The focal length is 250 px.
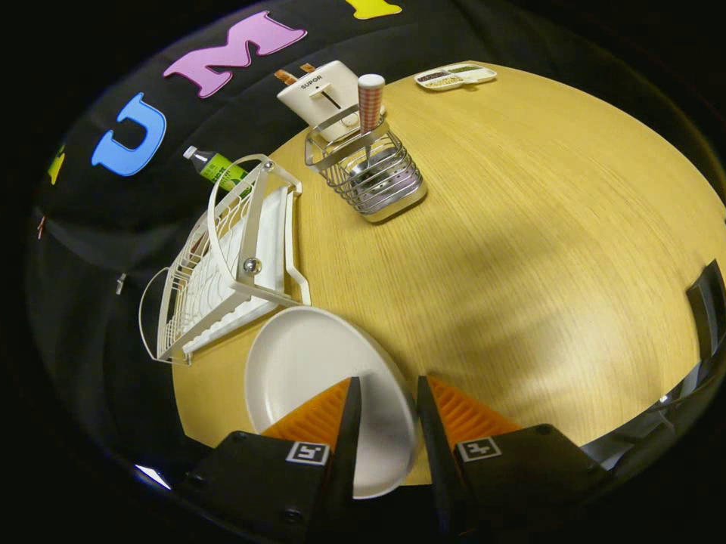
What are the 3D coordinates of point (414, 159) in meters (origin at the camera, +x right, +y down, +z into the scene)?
(0.056, -0.153, 0.259)

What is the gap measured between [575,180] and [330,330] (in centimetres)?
26.4

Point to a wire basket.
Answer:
(370,177)

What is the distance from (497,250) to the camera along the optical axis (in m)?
0.167

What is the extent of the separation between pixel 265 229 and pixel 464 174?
28.3cm

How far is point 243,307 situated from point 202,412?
29.1 cm

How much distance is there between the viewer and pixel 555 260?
138mm

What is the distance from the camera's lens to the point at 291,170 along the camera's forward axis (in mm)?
426

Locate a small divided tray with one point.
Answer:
(455, 75)

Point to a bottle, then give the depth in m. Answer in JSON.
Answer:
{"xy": [214, 166], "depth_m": 0.384}

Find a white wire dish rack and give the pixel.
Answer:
(223, 264)

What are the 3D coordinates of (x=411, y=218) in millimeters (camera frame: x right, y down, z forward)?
(45, -58, 225)

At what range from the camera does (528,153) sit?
17.8cm

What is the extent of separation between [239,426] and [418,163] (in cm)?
45.8

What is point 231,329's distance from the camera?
0.300 m

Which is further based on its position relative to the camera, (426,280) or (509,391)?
(426,280)

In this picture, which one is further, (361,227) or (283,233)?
(283,233)

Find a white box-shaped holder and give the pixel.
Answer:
(318, 94)

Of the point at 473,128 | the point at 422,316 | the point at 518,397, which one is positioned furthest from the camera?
the point at 473,128

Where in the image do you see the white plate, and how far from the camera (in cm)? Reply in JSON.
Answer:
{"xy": [310, 363], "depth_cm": 20.1}

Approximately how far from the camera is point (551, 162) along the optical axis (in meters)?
0.161

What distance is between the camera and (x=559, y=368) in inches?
4.25

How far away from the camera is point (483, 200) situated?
0.190 metres
